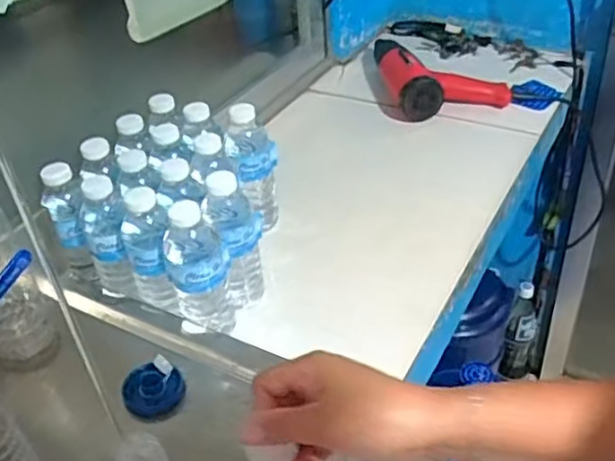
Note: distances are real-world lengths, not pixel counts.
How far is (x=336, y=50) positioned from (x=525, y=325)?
2.604 ft

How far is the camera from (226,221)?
68.5cm

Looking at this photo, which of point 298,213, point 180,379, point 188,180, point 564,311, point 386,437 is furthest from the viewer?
point 564,311

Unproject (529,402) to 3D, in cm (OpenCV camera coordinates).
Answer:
(12.9, 10.0, 38.4)

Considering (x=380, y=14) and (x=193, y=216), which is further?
(x=380, y=14)

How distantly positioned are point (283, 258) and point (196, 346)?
0.189 meters

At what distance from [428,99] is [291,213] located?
0.305 m

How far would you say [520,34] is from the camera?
1.232 meters

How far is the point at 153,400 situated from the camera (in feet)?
2.029

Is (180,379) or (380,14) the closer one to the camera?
(180,379)

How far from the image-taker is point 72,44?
3.395 ft

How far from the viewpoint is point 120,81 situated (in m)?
1.105

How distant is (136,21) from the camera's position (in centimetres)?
82.1

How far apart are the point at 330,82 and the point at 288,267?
1.578 feet

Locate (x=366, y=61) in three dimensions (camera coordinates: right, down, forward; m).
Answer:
(0.110, -0.317, 1.235)

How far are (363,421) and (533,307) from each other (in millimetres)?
1253

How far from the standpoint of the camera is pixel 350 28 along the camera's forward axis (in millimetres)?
1233

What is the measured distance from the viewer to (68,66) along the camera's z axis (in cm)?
101.3

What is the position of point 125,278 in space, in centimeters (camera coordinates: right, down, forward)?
(-20.1, 5.3, 72.7)

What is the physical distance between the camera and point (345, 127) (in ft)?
3.481

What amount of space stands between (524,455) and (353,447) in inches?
3.90

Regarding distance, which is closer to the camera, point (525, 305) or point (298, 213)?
point (298, 213)

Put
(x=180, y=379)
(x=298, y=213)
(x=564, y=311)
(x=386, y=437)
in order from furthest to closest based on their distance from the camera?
(x=564, y=311) → (x=298, y=213) → (x=180, y=379) → (x=386, y=437)
